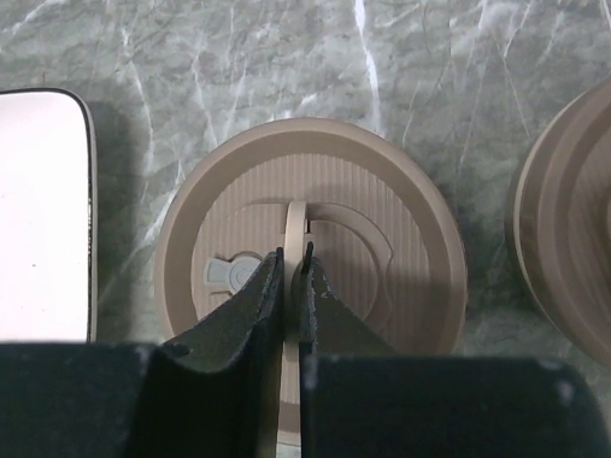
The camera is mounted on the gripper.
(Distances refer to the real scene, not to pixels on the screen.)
Question: Between point (412, 115) and point (547, 341), how far is it?
Answer: 12 cm

Question: Which of the two, point (412, 115) or point (541, 304), is further from the camera?
Answer: point (412, 115)

Question: How far does point (184, 94) sit from point (252, 336)?
Answer: 20 cm

Question: Of point (239, 139) and point (385, 18), which one is farther from the camera?
Answer: point (385, 18)

Question: Using depth, how far is point (239, 139) from point (541, 304)?
Answer: 12 cm

Question: For this photo, is point (184, 94) or point (547, 341) closer to the camera?
Answer: point (547, 341)

Question: Is distance camera to point (252, 336) smaller than 3 cm? (Y/N)
Answer: N

